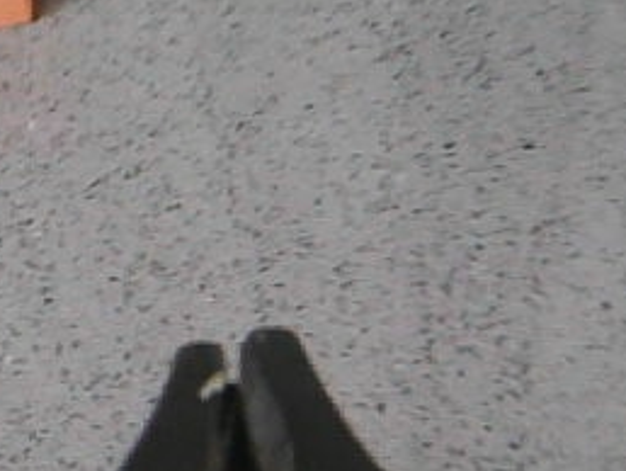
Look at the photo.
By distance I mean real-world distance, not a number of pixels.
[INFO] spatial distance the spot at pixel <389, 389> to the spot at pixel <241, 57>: 10.7 cm
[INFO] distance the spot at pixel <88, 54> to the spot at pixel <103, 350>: 9.6 cm
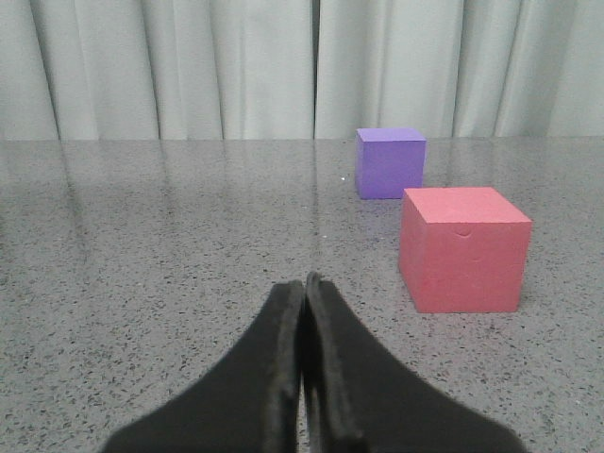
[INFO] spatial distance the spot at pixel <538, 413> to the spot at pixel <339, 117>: 55.4 cm
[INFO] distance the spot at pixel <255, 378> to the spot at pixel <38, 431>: 18.3 cm
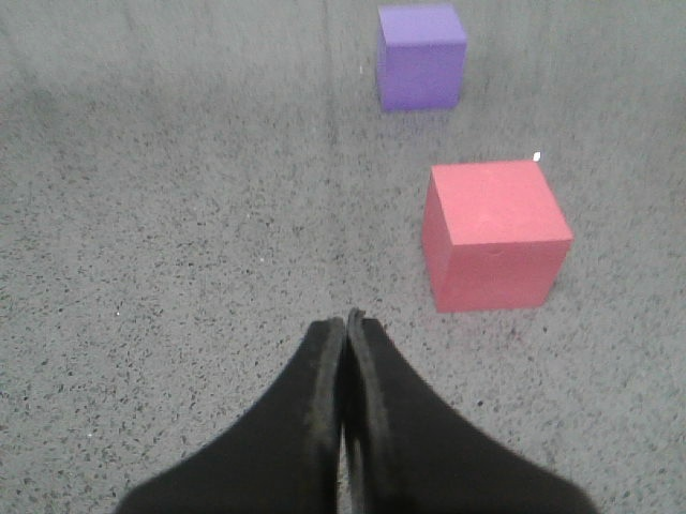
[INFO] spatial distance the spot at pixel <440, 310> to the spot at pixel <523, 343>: 4.7 cm
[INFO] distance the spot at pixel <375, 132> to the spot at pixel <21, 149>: 26.3 cm
